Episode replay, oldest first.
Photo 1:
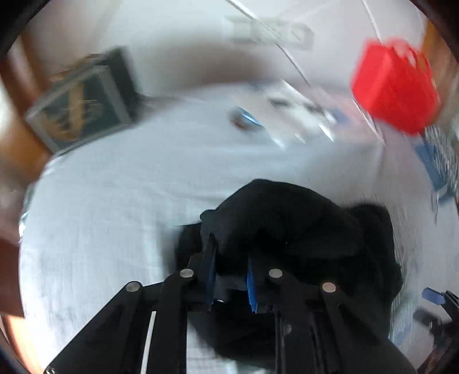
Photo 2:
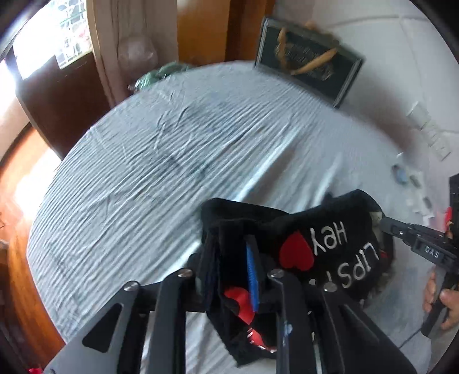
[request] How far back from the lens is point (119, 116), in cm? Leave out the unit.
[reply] 29.0
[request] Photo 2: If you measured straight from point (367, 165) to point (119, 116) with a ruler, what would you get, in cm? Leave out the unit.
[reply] 53.7
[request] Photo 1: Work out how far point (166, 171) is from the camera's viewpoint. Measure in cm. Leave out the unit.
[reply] 27.0
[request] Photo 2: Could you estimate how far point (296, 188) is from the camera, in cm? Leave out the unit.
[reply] 24.0
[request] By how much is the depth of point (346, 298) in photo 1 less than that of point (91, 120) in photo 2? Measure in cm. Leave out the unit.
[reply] 85.6
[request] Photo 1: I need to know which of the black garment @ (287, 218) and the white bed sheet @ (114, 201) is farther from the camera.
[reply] white bed sheet
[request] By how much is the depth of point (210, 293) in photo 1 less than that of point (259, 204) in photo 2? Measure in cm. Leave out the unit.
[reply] 13.2
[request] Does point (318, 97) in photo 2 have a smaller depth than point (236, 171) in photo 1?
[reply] No
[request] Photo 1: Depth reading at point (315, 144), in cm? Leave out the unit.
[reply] 29.3
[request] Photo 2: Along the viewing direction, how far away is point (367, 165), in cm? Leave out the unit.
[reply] 28.5
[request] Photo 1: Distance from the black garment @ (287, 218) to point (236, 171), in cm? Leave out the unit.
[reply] 16.3
